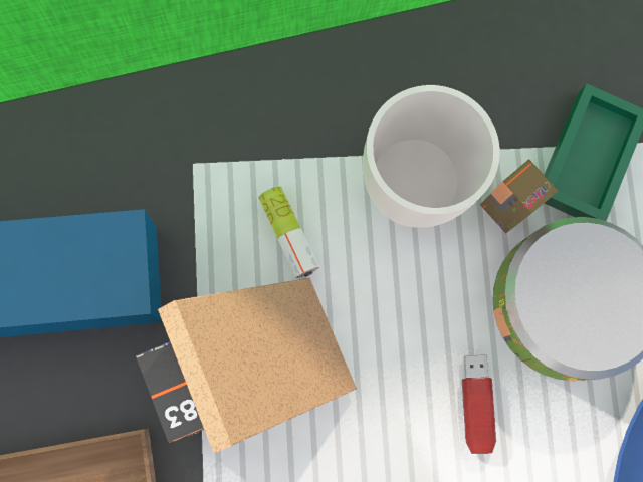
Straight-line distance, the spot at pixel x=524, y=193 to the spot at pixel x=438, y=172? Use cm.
Approximately 6.5 cm.
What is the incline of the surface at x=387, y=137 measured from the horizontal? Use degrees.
Approximately 79 degrees.
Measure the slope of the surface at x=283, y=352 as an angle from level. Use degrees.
Approximately 56 degrees.
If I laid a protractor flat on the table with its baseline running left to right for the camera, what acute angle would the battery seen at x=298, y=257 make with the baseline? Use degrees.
Approximately 65 degrees.
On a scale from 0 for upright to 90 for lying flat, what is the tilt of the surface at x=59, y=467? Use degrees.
Approximately 90 degrees.
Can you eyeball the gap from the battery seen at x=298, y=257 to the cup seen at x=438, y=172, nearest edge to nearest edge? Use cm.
Approximately 4.1 cm.
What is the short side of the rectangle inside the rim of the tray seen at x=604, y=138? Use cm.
Approximately 2.8 cm.
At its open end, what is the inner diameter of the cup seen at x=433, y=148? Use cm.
Approximately 6.0 cm.
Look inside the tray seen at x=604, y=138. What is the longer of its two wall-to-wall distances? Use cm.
Approximately 6.0 cm.
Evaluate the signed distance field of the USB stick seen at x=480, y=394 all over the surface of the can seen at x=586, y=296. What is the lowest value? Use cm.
Approximately 1.3 cm.
